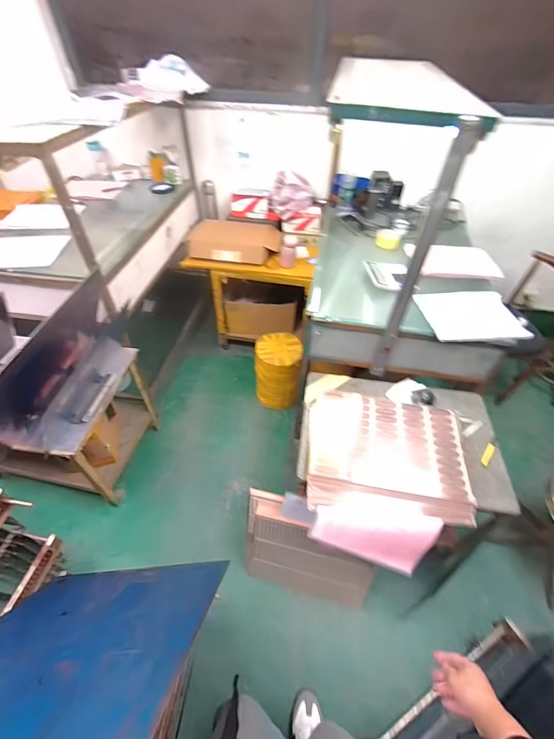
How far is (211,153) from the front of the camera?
163.0cm

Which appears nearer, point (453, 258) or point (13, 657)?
point (13, 657)

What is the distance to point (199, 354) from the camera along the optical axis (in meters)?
1.876

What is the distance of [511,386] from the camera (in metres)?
1.777

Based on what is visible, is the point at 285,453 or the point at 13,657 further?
the point at 285,453

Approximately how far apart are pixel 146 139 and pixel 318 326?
131.0 centimetres

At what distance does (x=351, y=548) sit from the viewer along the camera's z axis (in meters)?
0.861

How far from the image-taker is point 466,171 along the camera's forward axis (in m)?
1.738

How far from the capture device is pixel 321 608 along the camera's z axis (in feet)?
3.604

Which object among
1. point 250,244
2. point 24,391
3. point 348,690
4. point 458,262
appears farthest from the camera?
point 250,244

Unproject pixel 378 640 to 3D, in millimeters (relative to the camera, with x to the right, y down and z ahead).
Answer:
(332, 891, 1084)

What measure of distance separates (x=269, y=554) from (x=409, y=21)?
2.422m

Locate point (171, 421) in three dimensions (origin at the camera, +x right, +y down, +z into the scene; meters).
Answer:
(-0.509, 0.252, 1.586)

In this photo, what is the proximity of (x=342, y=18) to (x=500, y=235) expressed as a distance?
1354 mm

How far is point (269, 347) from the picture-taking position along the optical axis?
1516mm

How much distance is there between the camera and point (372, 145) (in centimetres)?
148.2

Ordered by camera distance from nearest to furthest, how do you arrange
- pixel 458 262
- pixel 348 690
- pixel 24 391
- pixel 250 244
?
pixel 24 391
pixel 348 690
pixel 458 262
pixel 250 244

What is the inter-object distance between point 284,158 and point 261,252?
490 millimetres

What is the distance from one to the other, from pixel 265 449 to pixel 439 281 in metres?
1.051

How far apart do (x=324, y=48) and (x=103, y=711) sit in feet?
7.090

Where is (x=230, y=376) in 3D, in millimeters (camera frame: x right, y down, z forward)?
(-251, 40, 1798)

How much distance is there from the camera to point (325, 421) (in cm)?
104.0
